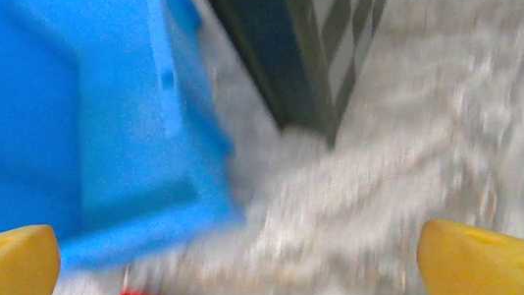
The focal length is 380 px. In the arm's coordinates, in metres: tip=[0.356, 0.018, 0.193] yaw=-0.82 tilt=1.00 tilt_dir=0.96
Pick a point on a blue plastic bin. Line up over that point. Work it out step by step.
Blue plastic bin: pixel (81, 130)
Going straight down, the gripper lands at: (327, 287)
Gap right in the image ≈ -0.204 m
Gap up in the image ≈ 0.137 m
Image right, in the arm's axes = (cos(yaw), sin(yaw)) = (cos(-0.82), sin(-0.82)) = (0.682, -0.731)
Image up, in the arm's axes = (-sin(yaw), cos(yaw)) = (0.731, 0.682)
Move = gap right × image right + gap up × image up = -0.204 × (0.682, -0.731) + 0.137 × (0.731, 0.682) = (-0.039, 0.243) m
Goal = tip + move = (0.356, 0.018) + (-0.039, 0.243) = (0.317, 0.261) m
Length of the move = √((-0.039)² + 0.243²) = 0.246 m
Lined up before moving (within 0.02 m)? 0.246 ≥ 0.02, so no
